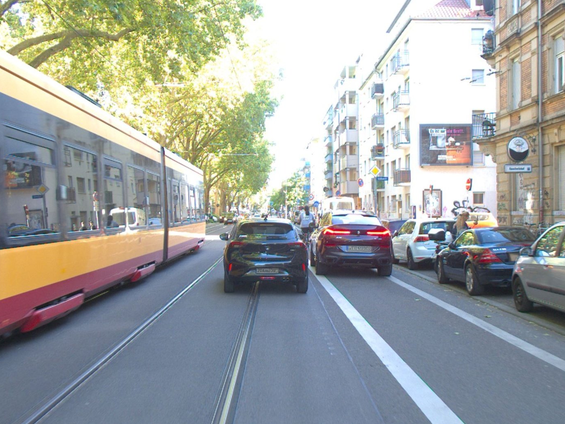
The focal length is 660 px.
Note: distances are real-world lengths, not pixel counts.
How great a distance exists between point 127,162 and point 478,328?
23.3ft

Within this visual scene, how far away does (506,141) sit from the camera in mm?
28562

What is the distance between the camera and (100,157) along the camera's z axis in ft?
36.3

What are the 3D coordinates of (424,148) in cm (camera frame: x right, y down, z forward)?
(981, -419, 4588)

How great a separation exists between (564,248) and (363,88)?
202 feet

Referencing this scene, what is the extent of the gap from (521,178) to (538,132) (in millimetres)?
2955

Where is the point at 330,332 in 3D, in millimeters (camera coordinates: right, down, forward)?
(639, 1536, 8866)

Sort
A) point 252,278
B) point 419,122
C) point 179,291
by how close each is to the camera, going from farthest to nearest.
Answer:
point 419,122
point 179,291
point 252,278

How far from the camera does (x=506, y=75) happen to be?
93.6 ft

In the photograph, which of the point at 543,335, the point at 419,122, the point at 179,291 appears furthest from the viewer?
the point at 419,122

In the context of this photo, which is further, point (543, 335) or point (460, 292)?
point (460, 292)

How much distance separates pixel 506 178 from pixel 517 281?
59.8ft

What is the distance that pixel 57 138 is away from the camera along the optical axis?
8.82 meters

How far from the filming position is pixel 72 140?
9397mm

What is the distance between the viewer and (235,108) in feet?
174

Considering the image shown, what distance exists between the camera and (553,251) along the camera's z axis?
10261 millimetres

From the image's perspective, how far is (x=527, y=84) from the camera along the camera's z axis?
86.0ft

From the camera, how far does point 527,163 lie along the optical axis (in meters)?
25.3

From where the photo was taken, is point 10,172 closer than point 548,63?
Yes

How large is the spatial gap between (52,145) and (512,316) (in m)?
7.40

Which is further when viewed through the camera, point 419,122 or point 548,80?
point 419,122

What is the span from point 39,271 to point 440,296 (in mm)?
7997

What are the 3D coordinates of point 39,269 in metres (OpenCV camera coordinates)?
(-2.91, 0.65, 7.89)
